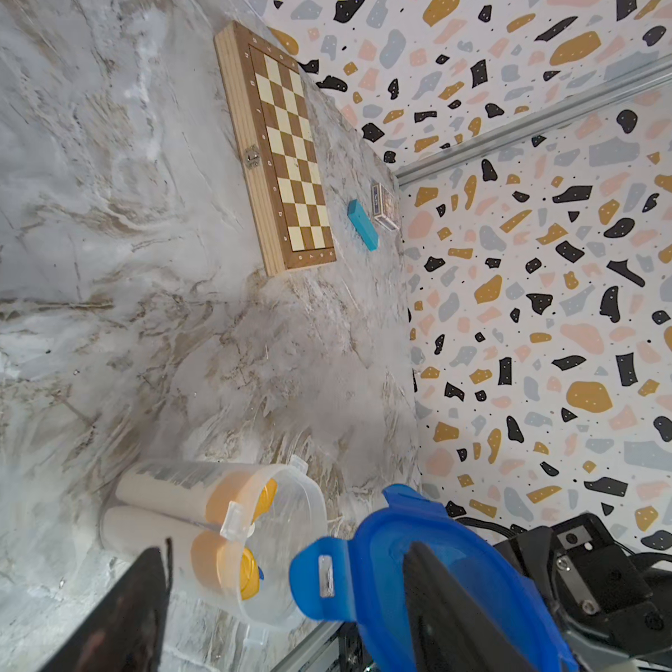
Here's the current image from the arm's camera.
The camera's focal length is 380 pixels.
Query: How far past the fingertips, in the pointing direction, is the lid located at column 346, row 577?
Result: 3.0 centimeters forward.
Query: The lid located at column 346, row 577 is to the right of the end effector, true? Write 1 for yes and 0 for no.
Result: 1
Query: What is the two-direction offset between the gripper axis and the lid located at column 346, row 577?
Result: 2.2 centimeters right, 5.1 centimeters down.
